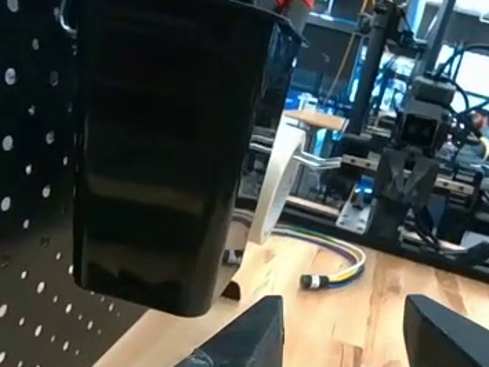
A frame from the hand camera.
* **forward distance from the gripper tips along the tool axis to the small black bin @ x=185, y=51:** 8.2 cm
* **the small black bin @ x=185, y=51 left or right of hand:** Left
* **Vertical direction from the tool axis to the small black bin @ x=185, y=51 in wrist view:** Up
